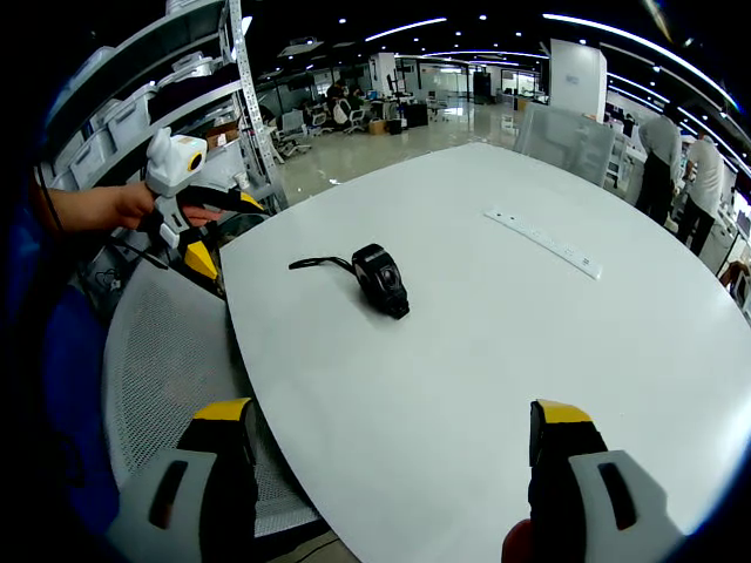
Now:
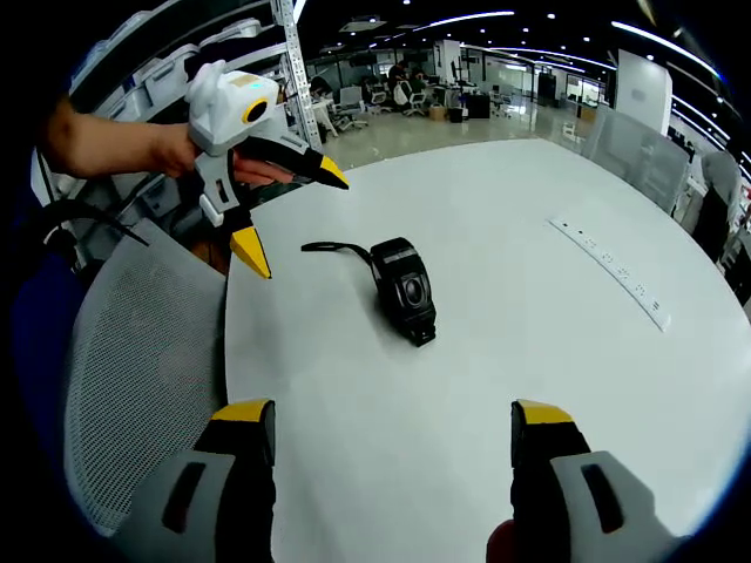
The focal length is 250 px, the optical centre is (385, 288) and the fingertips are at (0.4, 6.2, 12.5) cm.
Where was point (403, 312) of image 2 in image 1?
[384, 294]
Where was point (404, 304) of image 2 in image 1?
[384, 288]
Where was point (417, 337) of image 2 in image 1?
[396, 312]
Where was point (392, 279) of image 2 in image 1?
[373, 272]
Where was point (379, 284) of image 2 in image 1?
[362, 280]
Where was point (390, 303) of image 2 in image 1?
[373, 290]
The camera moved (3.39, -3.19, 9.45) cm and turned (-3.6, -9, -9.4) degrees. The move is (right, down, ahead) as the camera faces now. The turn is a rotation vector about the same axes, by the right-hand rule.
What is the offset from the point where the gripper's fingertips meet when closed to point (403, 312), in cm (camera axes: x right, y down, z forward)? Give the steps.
Match in image 1: (384, 294)
Lens distortion: small
Corrected for the turn = (384, 294) rotated by (3.6, 9, 9.4) degrees = (424, 281)
Parallax in y = 281 − 312 = -31 px
Pixels from centre = 281 − 288 = -7 px
Depth = (focal length × move down − pixels from centre × move ahead) / parallax = (250 × (-3.19) − (-7) × 9.45) / (-31) = (-797.5 − (-66.15)) / (-31) = -731.35 / (-31) = 23.6 cm
Right of the camera = (x − centre x) × depth / focal length = (403 − 385) × 23.6 / 250 = 1.7 cm
Down from the camera = (y − centre y) × depth / focal length = (312 − 288) × 23.6 / 250 = 2.3 cm
Offset = (right, down, depth) − fingertips = (1.7, 2.3, 23.6) − (0.4, 6.2, 12.5) = (1.3, -3.9, 11.1) cm
If I closed now, would that point be between the fingertips? no
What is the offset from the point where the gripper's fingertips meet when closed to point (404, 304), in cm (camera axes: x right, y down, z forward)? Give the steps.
Match in image 1: (384, 288)
Lens distortion: small
Corrected for the turn = (384, 288) rotated by (3.6, 9, 9.4) degrees = (425, 275)
Parallax in y = 275 − 304 = -29 px
Pixels from centre = 275 − 288 = -13 px
Depth = (focal length × move down − pixels from centre × move ahead) / parallax = (250 × (-3.19) − (-13) × 9.45) / (-29) = (-797.5 − (-122.85)) / (-29) = -674.65 / (-29) = 23.3 cm
Right of the camera = (x − centre x) × depth / focal length = (404 − 385) × 23.3 / 250 = 1.8 cm
Down from the camera = (y − centre y) × depth / focal length = (304 − 288) × 23.3 / 250 = 1.5 cm
Offset = (right, down, depth) − fingertips = (1.8, 1.5, 23.3) − (0.4, 6.2, 12.5) = (1.4, -4.7, 10.8) cm
If I closed now, would that point be between the fingertips? no
